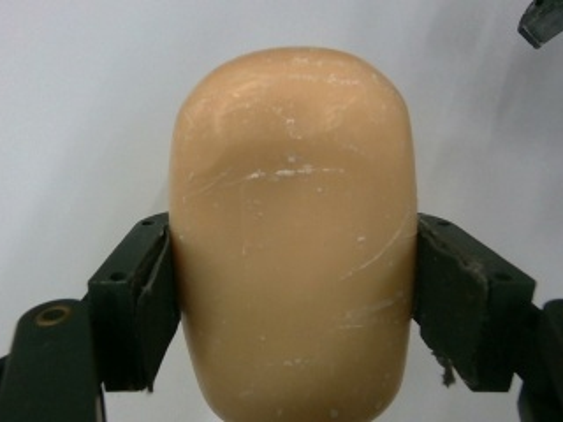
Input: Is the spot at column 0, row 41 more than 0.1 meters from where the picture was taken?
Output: Yep.
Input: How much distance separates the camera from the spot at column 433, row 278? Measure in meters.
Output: Depth: 0.084 meters.
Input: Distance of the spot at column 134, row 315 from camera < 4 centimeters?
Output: Nope.
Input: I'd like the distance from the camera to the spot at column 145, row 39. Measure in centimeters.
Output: Close to 25.7 centimeters.
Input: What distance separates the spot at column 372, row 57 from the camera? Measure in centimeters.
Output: Estimated at 24.4 centimeters.
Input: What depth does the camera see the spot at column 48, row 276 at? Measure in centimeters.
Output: The depth is 21.1 centimeters.
